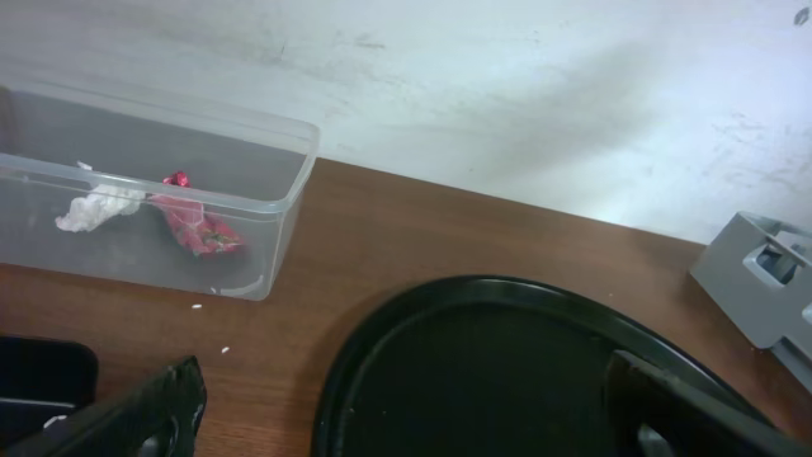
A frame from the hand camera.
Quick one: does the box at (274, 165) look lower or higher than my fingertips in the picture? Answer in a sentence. In the picture, the box at (274, 165) appears higher than the fingertips.
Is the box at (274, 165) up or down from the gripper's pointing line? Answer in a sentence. It's down.
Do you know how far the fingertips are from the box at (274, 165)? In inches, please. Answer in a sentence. I estimate 15.3 inches.
